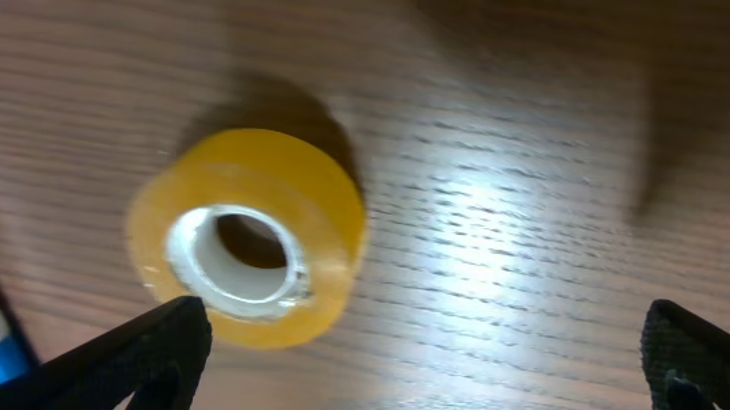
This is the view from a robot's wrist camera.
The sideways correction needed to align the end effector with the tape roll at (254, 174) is 3.3 centimetres to the left.
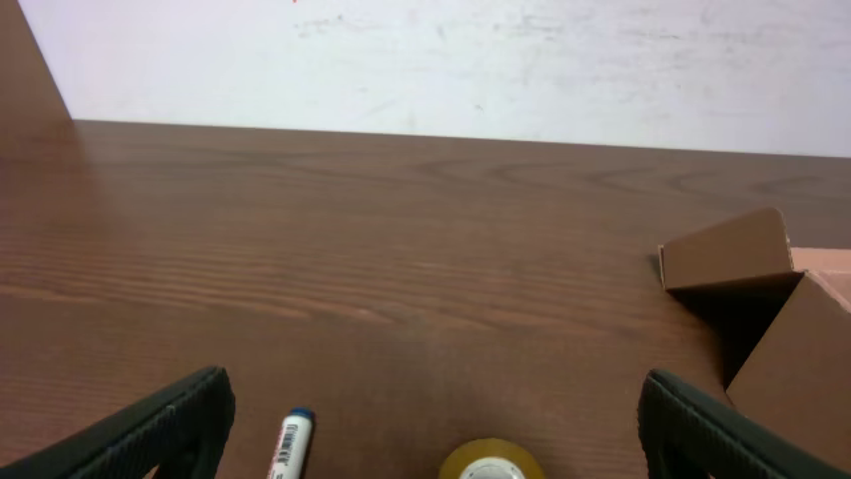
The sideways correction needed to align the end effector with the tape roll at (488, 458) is 3.0 centimetres to the right.
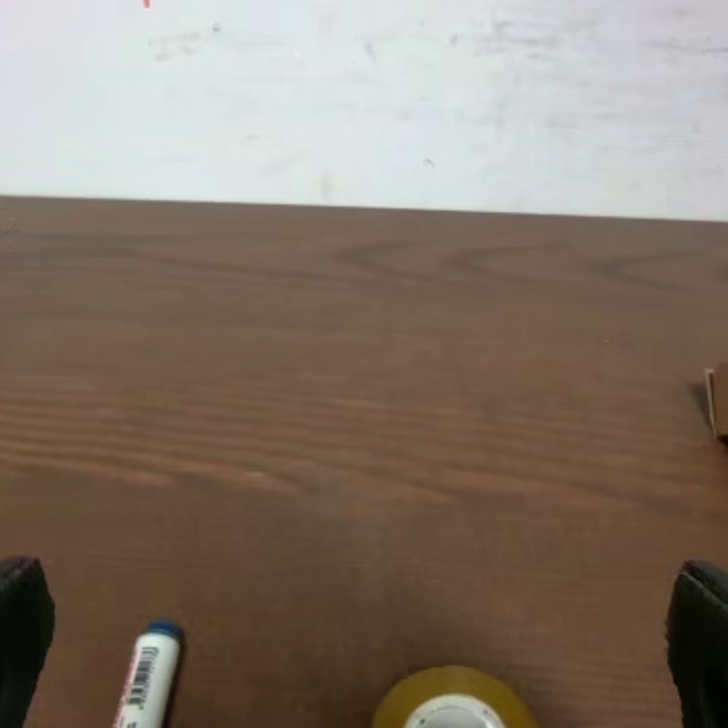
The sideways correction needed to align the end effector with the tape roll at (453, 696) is 3.5 centimetres to the right.
